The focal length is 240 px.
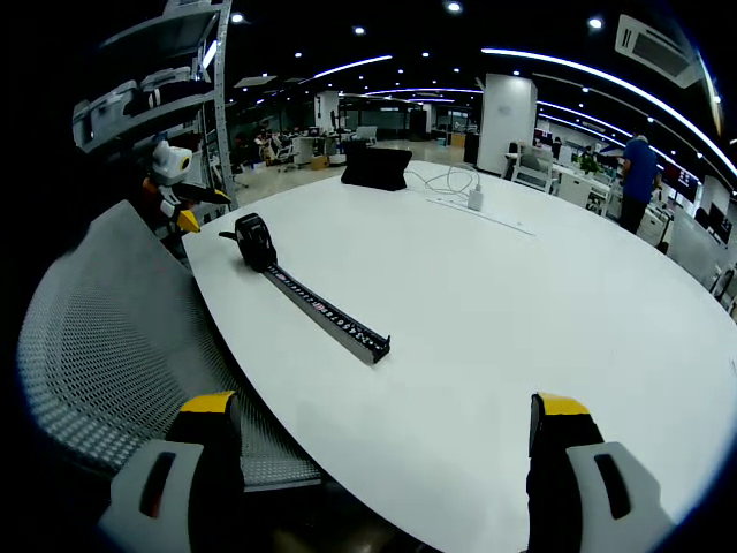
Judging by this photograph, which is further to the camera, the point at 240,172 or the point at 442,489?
the point at 240,172

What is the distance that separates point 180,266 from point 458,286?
1.620ft

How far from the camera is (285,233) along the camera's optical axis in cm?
49.0

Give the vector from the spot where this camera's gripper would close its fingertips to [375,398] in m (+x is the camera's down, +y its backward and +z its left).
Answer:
(0.046, -0.086, 0.006)

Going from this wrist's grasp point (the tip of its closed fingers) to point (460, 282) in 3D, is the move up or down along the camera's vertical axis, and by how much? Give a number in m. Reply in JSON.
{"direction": "up", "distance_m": 0.063}

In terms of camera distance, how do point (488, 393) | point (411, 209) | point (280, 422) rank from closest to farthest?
point (280, 422), point (488, 393), point (411, 209)

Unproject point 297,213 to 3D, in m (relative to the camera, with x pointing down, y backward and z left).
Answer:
(-0.176, -0.579, 0.203)

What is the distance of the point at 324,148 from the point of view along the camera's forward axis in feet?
14.97

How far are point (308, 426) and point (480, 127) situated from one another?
245.46 inches

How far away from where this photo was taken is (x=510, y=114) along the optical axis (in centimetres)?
389.0

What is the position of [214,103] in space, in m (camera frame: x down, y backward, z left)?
(-0.826, -0.696, 0.748)

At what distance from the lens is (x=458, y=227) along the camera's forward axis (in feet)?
1.67

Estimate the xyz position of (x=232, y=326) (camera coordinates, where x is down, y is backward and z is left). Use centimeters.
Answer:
(5.7, -27.7, 19.2)

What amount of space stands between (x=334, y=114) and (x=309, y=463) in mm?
6651

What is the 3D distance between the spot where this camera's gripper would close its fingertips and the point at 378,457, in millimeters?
92

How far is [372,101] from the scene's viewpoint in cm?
516.0

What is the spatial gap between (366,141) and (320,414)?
5932mm

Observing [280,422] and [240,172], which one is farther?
[240,172]

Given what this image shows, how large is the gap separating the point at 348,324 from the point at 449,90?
7.02 m

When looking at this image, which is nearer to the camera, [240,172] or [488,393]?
[488,393]

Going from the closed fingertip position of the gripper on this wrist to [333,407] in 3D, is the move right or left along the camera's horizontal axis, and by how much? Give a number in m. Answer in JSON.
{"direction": "left", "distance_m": 0.045}

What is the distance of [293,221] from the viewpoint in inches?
21.26

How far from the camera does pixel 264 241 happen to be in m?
0.36

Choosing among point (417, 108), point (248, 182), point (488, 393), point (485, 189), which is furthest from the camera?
point (417, 108)

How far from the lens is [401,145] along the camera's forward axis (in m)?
5.05

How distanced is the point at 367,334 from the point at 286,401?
11.0 centimetres

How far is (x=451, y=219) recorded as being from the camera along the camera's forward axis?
0.54 metres
